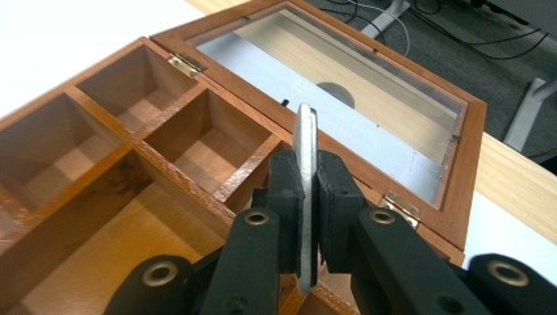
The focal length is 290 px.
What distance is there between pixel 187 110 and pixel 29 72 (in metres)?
0.164

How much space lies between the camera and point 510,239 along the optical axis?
0.750ft

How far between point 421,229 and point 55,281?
0.221m

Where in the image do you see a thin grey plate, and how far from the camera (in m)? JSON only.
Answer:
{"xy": [305, 151], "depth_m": 0.095}

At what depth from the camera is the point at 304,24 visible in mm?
322

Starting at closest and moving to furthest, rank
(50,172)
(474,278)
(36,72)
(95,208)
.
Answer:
(474,278) → (95,208) → (50,172) → (36,72)

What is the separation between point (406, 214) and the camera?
0.172m

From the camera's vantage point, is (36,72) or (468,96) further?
(468,96)

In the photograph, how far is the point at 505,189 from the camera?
0.278 metres

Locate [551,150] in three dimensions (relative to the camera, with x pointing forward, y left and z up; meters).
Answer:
(1.389, -1.336, 0.033)

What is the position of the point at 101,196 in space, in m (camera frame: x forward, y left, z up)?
(0.170, 0.106, -0.024)

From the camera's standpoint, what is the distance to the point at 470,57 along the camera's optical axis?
5.502ft

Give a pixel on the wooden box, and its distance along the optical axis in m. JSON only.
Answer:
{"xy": [132, 190], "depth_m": 0.194}

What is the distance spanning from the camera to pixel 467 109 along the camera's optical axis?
27.6 centimetres

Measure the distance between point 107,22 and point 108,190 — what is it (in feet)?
0.660

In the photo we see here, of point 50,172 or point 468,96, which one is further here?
point 468,96

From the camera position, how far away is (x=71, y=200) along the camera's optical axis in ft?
0.494

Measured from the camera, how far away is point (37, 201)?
0.188m

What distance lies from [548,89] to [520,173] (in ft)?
5.669
